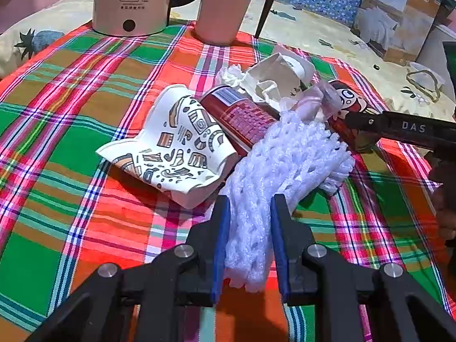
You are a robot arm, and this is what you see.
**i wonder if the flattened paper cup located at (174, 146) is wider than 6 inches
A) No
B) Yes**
A)

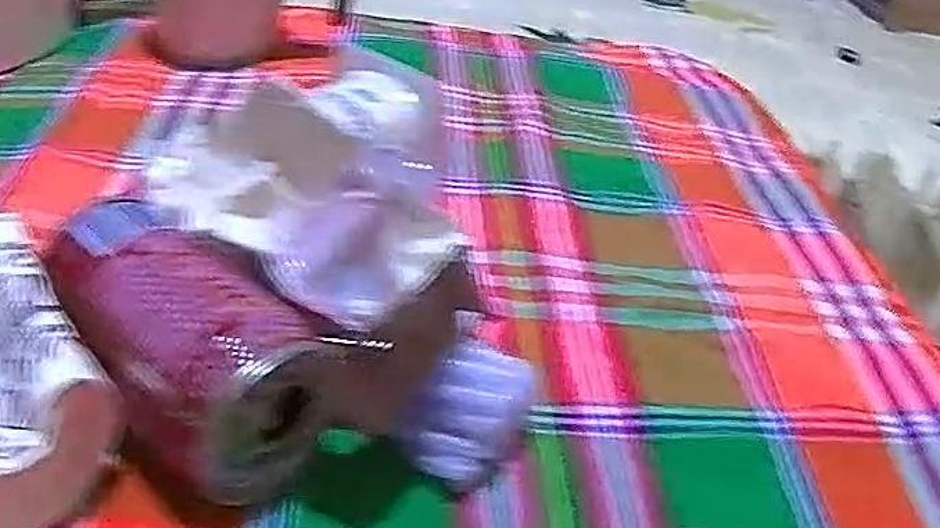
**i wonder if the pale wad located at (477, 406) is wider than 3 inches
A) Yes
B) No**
B)

